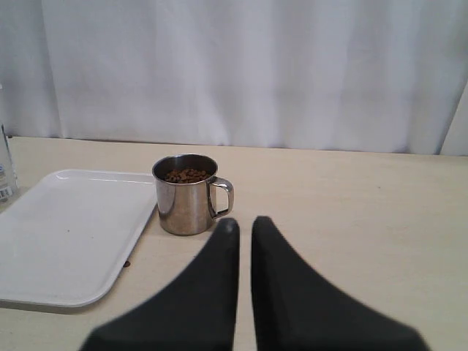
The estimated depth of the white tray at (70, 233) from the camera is 470 mm.
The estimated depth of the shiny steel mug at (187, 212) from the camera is 449 mm.
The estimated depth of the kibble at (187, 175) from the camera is 497 mm.
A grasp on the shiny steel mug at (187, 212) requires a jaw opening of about 98 mm.
